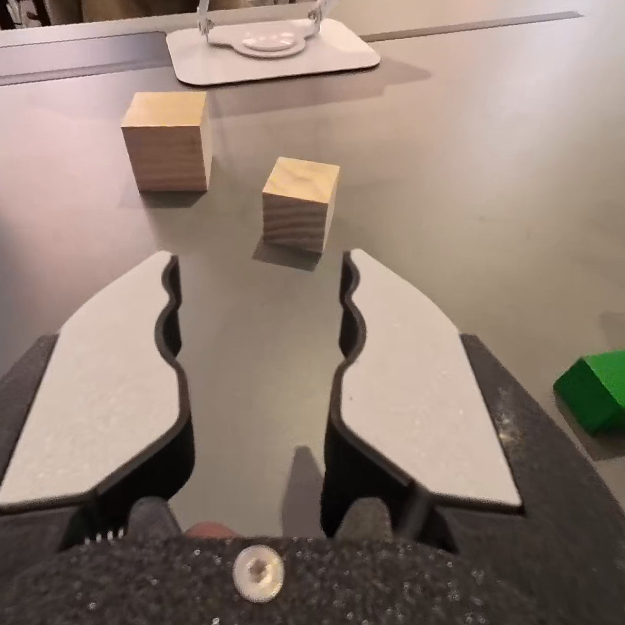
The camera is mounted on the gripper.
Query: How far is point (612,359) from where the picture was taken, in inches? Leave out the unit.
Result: 7.7
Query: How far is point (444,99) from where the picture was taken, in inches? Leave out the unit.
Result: 15.9
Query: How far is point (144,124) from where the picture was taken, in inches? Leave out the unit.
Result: 9.7
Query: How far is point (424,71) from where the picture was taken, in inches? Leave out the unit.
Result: 17.5
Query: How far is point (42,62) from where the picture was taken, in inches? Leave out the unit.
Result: 16.3
